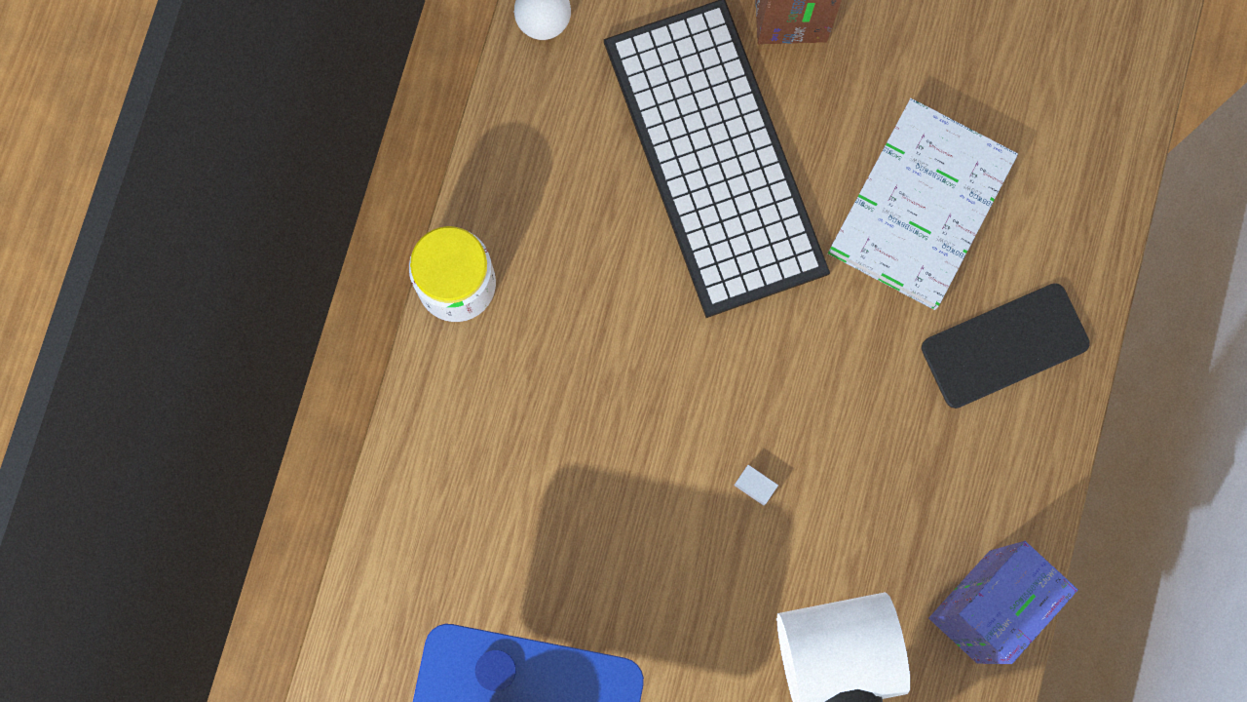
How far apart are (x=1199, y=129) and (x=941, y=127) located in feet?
1.991

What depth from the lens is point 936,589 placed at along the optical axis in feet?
5.841

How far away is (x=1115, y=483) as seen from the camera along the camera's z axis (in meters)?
2.217

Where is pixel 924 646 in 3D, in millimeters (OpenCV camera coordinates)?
(289, 284, 1771)

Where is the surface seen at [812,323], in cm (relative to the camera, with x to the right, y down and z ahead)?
(18.6, -2.7, 182.2)

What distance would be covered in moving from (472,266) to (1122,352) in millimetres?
1015

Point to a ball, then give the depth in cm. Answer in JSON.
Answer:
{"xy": [542, 17], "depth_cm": 181.7}

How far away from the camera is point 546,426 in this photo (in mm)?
1803

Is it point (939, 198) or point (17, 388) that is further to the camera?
point (17, 388)

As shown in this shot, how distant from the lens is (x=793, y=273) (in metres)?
1.813

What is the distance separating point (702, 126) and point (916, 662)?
1.850 ft

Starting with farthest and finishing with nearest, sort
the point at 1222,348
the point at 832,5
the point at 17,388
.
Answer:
the point at 17,388 → the point at 1222,348 → the point at 832,5

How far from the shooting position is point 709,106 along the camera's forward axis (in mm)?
1843

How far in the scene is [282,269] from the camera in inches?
84.86

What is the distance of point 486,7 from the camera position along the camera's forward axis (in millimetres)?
2561

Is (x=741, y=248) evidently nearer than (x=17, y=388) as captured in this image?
Yes

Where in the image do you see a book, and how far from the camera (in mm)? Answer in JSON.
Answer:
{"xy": [923, 204], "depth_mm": 1820}

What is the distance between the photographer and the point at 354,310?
2.490 meters

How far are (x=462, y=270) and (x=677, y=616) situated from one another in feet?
1.282
